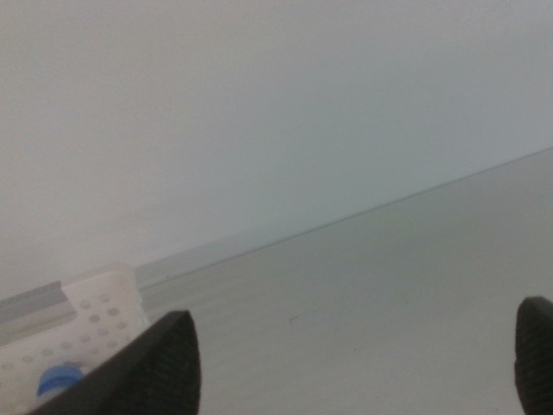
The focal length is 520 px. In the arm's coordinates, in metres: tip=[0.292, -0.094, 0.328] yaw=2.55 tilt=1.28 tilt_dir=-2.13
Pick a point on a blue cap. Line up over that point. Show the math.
Blue cap: at (57, 380)
Where the gripper would land: below the image
Gap right in the image ≈ -0.267 m
Gap up in the image ≈ 0.175 m
Image right, in the arm's axes = (cos(yaw), sin(yaw)) = (cos(2.55), sin(2.55)) = (-0.830, 0.558)
Image up, in the arm's axes = (-sin(yaw), cos(yaw)) = (-0.558, -0.830)
Move = gap right · image right + gap up · image up = -0.267 · (-0.830, 0.558) + 0.175 · (-0.558, -0.830) = (0.124, -0.294) m
Target = tip + move = (0.292, -0.094) + (0.124, -0.294) = (0.416, -0.388) m
Length of the move = √(0.124² + (-0.294)²) = 0.319 m
Lined up before moving (within 0.02 m)? 0.319 ≥ 0.02, so no
